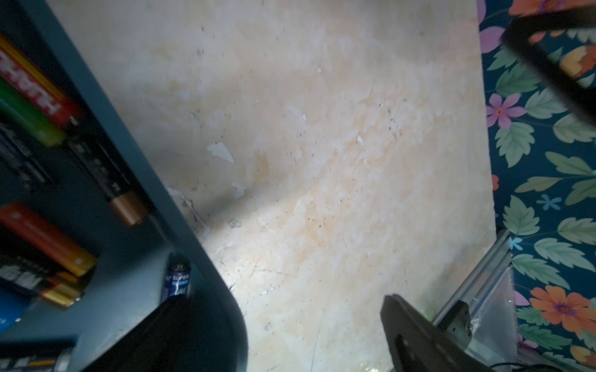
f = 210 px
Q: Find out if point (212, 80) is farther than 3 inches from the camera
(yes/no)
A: Yes
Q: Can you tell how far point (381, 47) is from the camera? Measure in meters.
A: 0.220 meters
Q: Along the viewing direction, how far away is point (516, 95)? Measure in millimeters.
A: 362 millimeters
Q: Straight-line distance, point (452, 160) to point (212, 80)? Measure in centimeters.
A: 32.9 centimeters
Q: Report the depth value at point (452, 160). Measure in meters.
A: 0.301 meters
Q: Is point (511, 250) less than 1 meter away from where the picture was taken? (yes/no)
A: Yes
